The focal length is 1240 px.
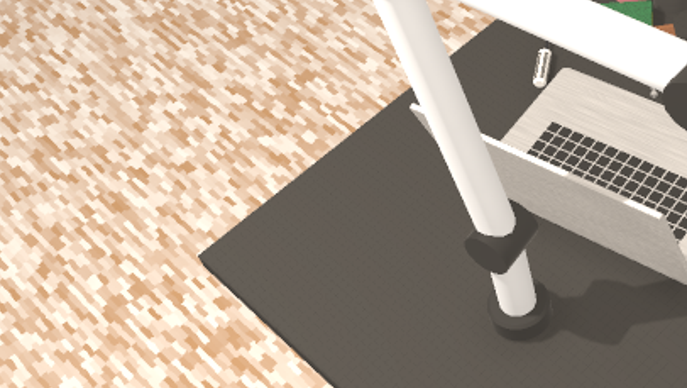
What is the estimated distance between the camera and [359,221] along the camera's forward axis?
172.6 cm

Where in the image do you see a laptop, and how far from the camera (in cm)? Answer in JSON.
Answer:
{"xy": [623, 161], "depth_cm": 165.8}

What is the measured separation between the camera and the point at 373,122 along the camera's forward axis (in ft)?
6.025

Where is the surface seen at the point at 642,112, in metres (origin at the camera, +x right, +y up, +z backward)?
(0.418, 0.115, -1.705)

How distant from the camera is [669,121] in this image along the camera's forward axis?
5.522 feet

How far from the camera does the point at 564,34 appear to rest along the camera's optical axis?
103.6cm

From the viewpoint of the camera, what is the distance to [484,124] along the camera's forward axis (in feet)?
5.841

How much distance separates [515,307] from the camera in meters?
1.507

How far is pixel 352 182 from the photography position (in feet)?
5.820

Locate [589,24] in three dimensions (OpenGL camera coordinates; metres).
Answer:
(0.205, 0.142, -1.021)

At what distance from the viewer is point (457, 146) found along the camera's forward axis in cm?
130.4
